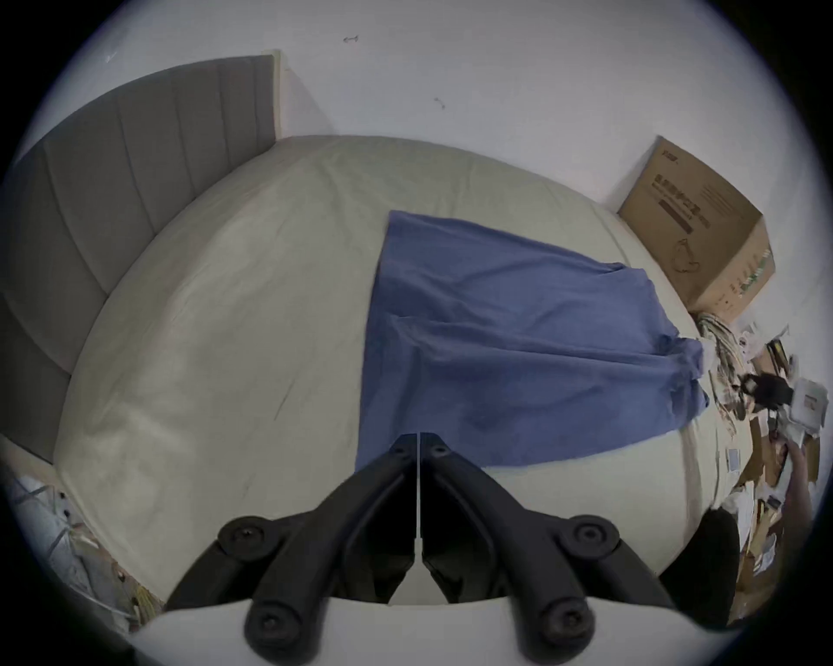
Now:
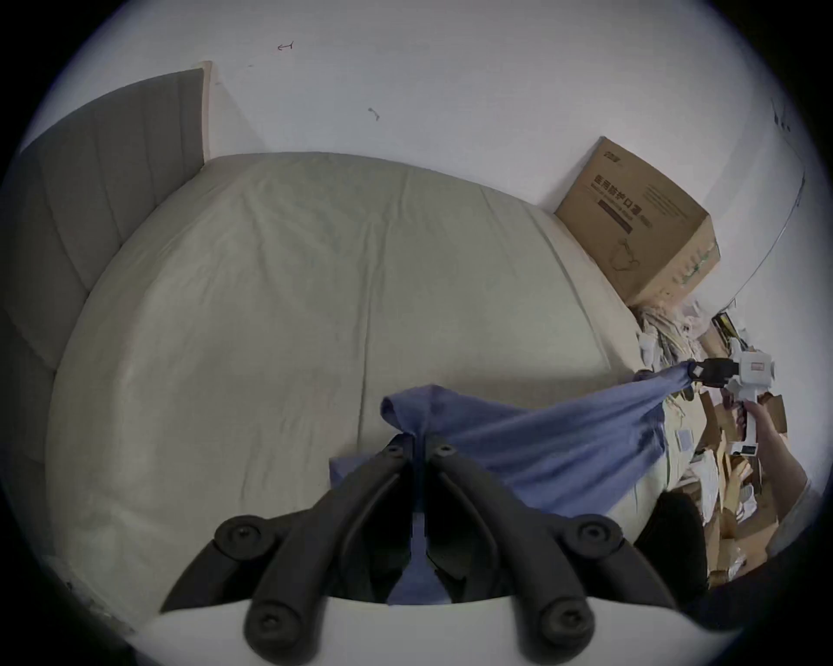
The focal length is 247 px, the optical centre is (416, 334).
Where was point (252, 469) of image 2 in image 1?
[297, 383]
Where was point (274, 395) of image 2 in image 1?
[337, 315]
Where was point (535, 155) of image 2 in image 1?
[597, 151]
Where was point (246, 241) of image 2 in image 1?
[321, 196]
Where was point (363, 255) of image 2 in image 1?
[434, 215]
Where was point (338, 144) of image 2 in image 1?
[406, 130]
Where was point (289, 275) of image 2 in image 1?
[362, 223]
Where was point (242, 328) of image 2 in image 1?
[312, 258]
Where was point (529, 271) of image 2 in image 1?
[593, 254]
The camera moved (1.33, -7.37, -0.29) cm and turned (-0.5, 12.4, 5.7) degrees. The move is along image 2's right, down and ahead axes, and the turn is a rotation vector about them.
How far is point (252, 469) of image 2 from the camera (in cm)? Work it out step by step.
In image 1: (297, 383)
Lens distortion: too large to triangulate
Depth: about 17.7 cm
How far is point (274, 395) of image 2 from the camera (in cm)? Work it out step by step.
In image 1: (337, 315)
Lens distortion: too large to triangulate
Depth: about 22.4 cm
